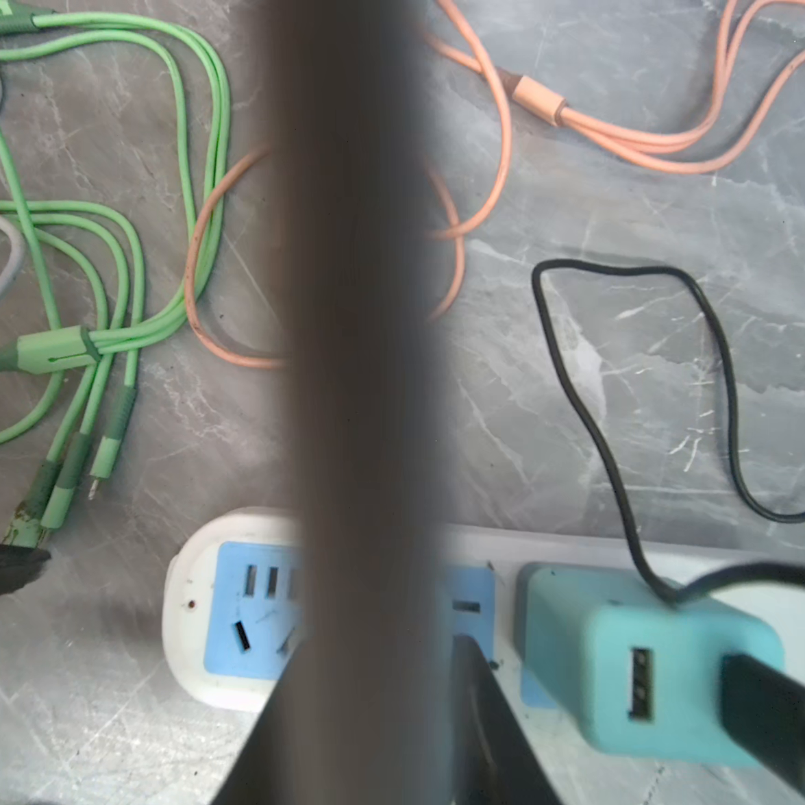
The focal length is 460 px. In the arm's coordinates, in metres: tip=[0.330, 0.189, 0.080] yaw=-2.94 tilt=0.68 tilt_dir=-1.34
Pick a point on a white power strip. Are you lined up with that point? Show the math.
White power strip: pixel (185, 586)
Where the gripper would land if lowered vertically: (393, 601)
Offset right in the picture ≈ -0.061 m
Offset up in the picture ≈ 0.007 m
Picture right, in the arm's axes = (cos(yaw), sin(yaw)) = (cos(-2.94), sin(-2.94)) = (-0.980, -0.200)
Picture up, in the arm's axes = (-sin(yaw), cos(yaw)) = (0.200, -0.980)
Move = offset right × picture right + offset up × picture up = -0.061 × (-0.980, -0.200) + 0.007 × (0.200, -0.980) = (0.061, 0.005) m
Target = tip + move = (0.330, 0.189) + (0.061, 0.005) = (0.391, 0.194) m
Length of the move = √(0.061² + 0.005²) = 0.061 m
Lined up (within 0.02 m)? 0.061 ≥ 0.02, so no
